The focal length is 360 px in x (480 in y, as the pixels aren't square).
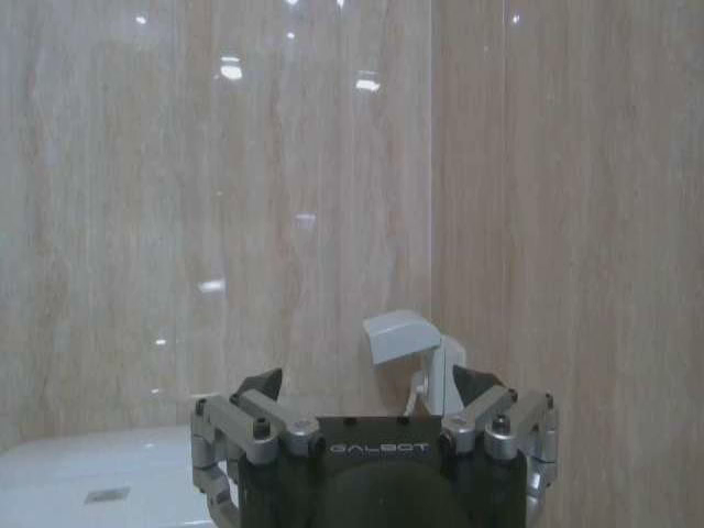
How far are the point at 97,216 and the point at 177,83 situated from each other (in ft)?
0.695

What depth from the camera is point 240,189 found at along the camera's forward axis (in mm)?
614

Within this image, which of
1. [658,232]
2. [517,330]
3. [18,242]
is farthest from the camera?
[18,242]

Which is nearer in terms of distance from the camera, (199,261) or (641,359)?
(641,359)

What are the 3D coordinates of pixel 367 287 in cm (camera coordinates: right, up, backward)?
(2.4, -2.4, -64.0)

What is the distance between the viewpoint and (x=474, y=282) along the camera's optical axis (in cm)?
50.2

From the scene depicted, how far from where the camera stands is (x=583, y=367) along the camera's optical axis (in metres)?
0.308

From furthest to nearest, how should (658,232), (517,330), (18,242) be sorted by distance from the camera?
(18,242), (517,330), (658,232)

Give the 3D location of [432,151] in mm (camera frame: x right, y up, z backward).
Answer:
(145, 164, -660)

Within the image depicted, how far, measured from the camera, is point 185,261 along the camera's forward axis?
1.958 feet

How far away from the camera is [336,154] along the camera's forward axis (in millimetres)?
640

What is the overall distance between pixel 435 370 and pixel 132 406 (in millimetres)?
487

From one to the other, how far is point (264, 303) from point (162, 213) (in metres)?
0.202

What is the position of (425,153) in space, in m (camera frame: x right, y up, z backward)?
(0.132, 0.163, -0.666)

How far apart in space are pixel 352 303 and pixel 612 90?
43.7 cm

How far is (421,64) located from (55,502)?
71.2 cm

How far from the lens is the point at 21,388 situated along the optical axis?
0.557m

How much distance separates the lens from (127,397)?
578 mm

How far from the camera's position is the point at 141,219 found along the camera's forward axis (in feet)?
1.934

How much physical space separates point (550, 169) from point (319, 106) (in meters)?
0.413

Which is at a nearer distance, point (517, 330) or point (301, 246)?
point (517, 330)

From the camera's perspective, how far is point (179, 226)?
59.8cm

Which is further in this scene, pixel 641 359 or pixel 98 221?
pixel 98 221
